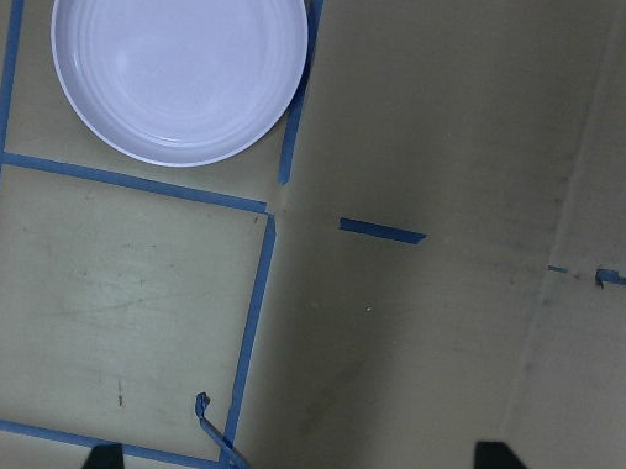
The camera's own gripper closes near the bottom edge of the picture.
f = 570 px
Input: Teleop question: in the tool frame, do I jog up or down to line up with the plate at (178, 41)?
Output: Up.
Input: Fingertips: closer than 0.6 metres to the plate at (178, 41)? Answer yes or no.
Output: Yes.
